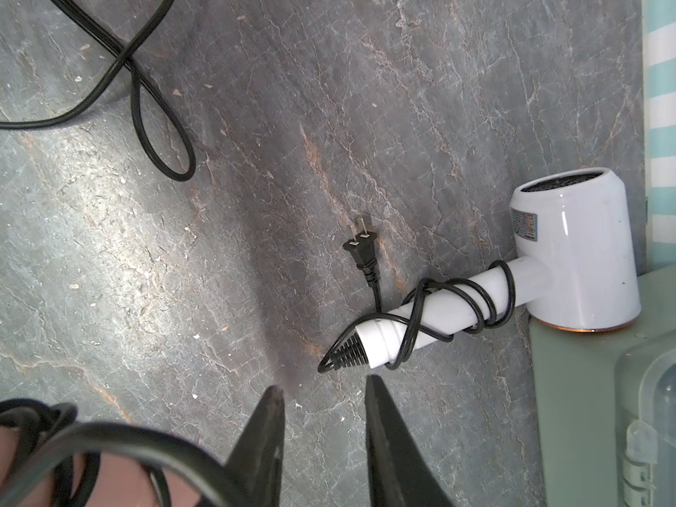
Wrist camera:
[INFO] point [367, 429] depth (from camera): 0.09 m
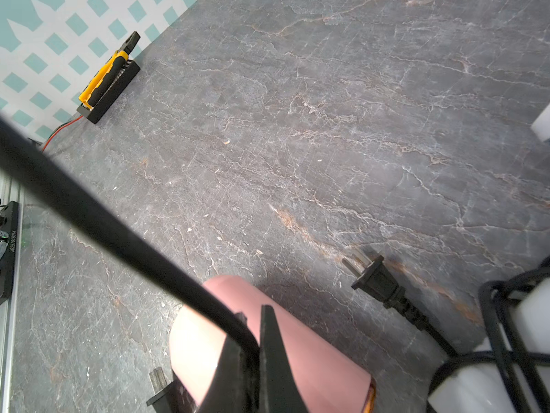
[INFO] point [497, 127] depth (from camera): 0.20 m
